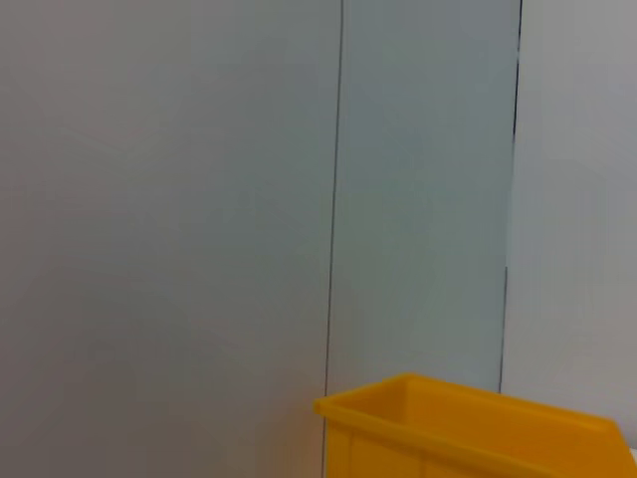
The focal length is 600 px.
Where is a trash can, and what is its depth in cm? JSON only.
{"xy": [468, 433], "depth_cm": 53.5}
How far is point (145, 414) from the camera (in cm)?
41.8
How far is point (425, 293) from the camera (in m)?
0.703
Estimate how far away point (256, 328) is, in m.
0.492
